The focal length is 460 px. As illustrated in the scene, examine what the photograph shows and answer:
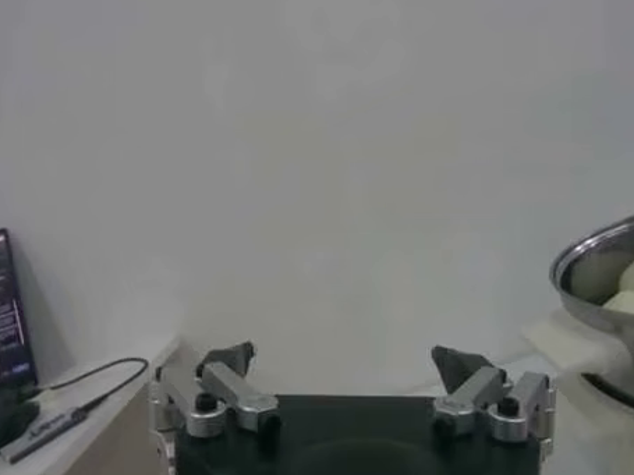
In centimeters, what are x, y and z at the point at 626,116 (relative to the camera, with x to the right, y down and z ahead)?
(43.4, -17.0, 62.9)

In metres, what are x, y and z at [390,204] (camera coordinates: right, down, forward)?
(0.110, -0.050, 0.682)

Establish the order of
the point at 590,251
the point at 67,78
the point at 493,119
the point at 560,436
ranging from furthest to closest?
the point at 67,78 → the point at 493,119 → the point at 560,436 → the point at 590,251

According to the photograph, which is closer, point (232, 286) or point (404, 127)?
point (404, 127)

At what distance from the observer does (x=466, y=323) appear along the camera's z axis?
69.5cm

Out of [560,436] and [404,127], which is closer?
[560,436]

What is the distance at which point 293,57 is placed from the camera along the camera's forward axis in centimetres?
66.8

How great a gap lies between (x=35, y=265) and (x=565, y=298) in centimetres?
76.0

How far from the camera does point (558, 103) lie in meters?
0.64

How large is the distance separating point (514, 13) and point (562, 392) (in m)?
0.51

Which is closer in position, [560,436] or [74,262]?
[560,436]

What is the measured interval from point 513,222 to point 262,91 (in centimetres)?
41.7

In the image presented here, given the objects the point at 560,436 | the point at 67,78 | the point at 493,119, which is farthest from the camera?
the point at 67,78

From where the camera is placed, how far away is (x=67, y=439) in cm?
47.2

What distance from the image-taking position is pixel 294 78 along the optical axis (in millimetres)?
672

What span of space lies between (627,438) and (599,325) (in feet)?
0.28

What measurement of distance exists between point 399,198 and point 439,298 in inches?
6.49

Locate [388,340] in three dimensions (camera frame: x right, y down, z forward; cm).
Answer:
(11.0, 16.0, 70.9)

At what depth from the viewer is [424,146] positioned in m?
0.67

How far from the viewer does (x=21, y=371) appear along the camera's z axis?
27.93 inches

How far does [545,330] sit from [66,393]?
586 millimetres

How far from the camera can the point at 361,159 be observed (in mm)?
678

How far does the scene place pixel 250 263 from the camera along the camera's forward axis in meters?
0.71
